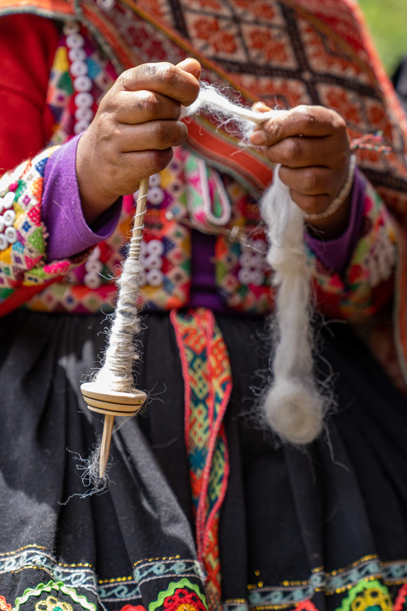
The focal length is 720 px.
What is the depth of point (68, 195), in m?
0.663
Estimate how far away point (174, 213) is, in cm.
79.3
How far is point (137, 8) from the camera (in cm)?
77.8
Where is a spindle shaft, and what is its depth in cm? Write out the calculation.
Location: (97, 388)
Edge pixels: (100, 474), (144, 178)
Apparent size = √((144 - 100)² + (474 - 178)²) = 299 px
Actual size ≈ 25.0 cm
Distance = focal length × actual size / apparent size = 720 × 25.0 / 299 = 60.2 cm
